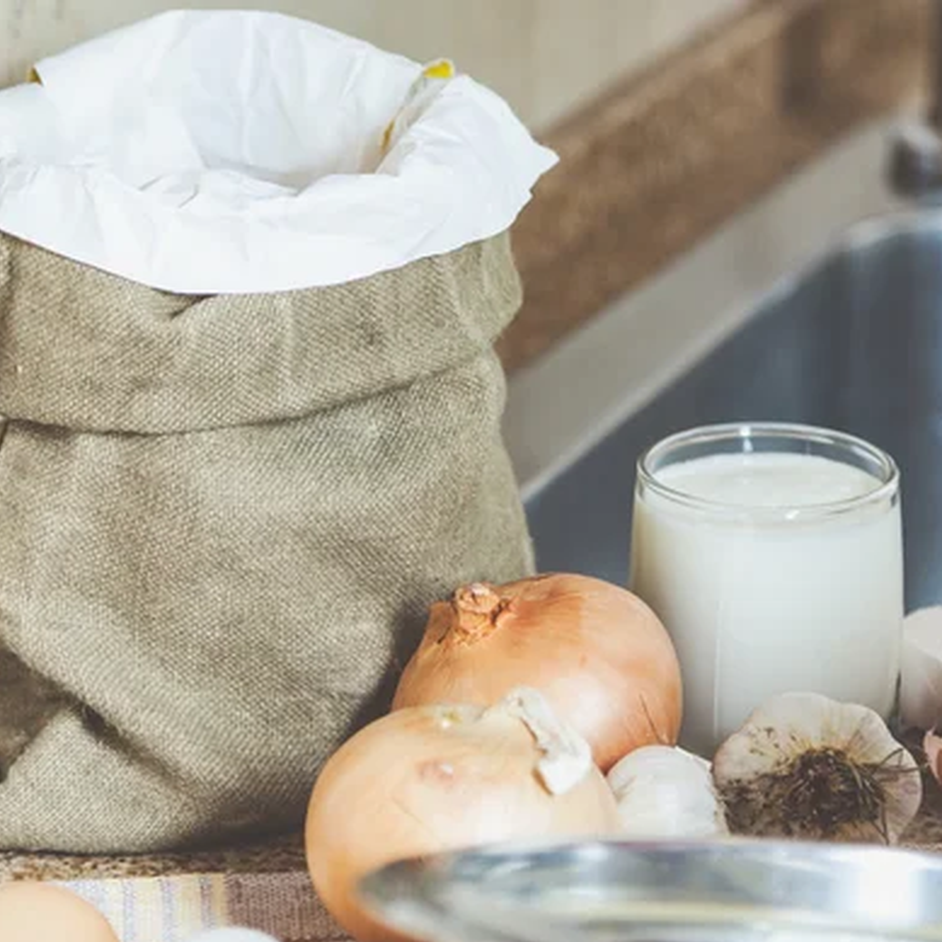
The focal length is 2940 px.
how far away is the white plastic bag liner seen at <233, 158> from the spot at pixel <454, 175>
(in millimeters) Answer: 117
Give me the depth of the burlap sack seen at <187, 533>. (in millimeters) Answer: 778
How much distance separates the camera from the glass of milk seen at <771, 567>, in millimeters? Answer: 836
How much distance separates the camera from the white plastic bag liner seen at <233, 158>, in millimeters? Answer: 886
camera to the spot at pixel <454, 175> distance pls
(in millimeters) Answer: 790
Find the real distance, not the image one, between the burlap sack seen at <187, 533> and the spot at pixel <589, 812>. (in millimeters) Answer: 132
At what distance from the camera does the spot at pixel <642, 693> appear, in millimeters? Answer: 796
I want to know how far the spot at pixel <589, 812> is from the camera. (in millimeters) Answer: 733
